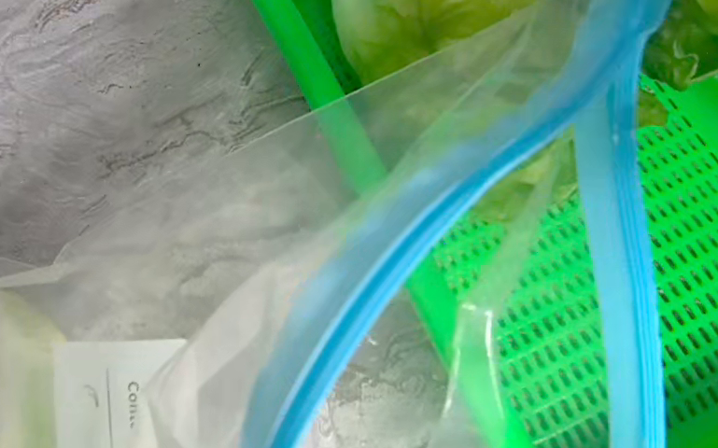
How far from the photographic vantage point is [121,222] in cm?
33.2

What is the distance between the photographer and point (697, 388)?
34.8cm

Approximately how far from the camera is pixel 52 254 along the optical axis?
32.1 centimetres

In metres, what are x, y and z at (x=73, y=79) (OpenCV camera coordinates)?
(-0.178, -0.084, 0.357)

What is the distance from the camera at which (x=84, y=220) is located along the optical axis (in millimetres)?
330

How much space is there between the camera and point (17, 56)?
1.170ft

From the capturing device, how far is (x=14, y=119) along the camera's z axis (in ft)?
1.125

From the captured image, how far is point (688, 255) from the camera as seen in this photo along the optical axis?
0.370 meters

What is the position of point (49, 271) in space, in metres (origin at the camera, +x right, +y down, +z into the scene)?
(-0.171, 0.024, 0.318)

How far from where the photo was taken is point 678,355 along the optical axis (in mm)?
352

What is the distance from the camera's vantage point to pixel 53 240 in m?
0.324

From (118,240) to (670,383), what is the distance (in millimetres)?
289

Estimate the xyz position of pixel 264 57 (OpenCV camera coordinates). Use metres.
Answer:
(-0.061, -0.097, 0.379)
